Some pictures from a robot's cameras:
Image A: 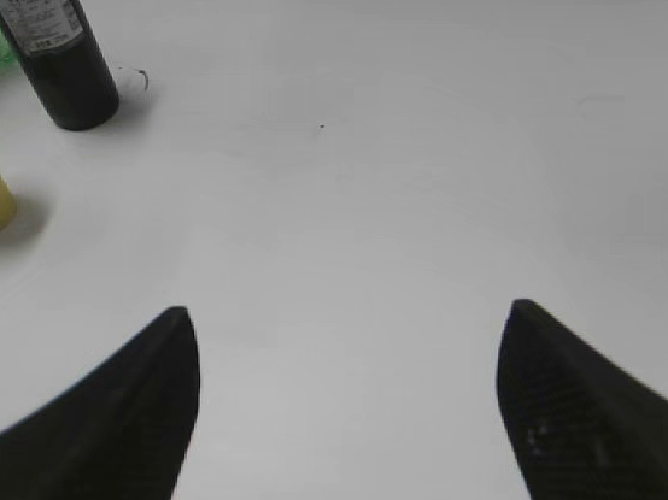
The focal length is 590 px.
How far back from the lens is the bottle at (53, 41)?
433 millimeters

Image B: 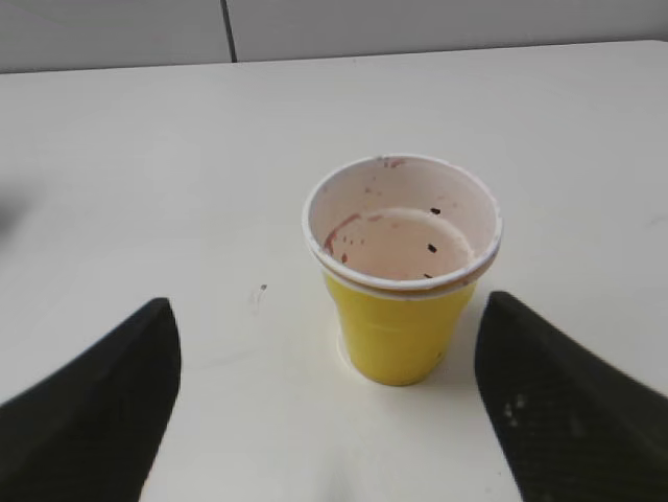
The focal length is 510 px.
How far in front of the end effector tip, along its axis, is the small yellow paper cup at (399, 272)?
113 millimeters

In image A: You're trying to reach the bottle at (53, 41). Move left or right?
Left

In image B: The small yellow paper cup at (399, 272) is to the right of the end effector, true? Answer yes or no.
Yes

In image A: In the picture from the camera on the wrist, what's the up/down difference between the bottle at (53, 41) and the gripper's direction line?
Up by 19 millimeters

